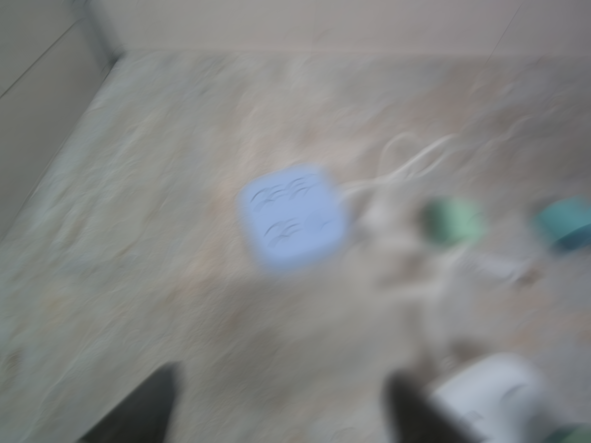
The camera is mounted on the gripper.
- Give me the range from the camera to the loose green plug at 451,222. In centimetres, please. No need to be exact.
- 25cm, roughly.
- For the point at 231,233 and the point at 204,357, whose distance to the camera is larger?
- The point at 231,233 is the more distant one.
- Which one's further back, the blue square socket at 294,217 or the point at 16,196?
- The point at 16,196 is more distant.
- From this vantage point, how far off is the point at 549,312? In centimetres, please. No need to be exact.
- The depth is 24cm.
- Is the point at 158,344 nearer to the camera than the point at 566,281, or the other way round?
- Pretty sure it's the point at 158,344.
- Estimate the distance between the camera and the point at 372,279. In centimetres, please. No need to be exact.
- 25cm or so.
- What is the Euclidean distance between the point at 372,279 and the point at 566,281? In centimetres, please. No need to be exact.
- Around 19cm, point to point.
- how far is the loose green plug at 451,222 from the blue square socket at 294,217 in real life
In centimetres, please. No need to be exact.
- It comes to 16cm.
